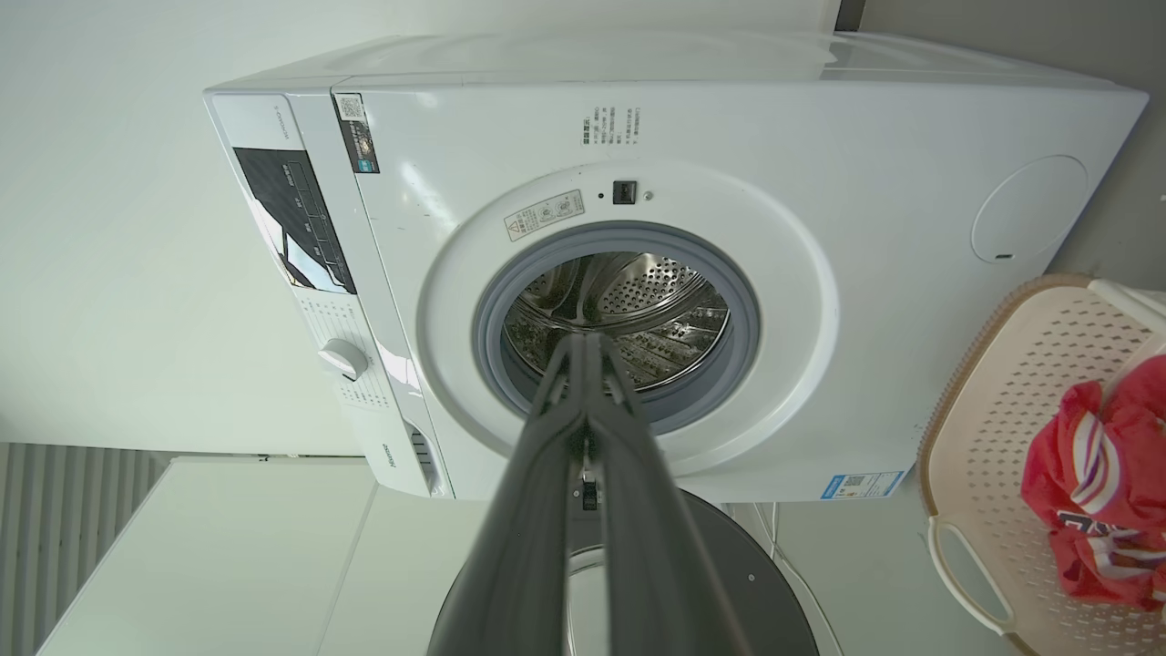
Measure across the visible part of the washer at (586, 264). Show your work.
Physical size ~ 81.9 cm
Edges: (276, 261), (1042, 270)
Apparent size = sqrt((1042 - 276)**2 + (270 - 261)**2) = 766 px
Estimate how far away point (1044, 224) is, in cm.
42.7
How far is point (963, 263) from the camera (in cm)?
45.4
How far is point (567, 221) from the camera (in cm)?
44.2
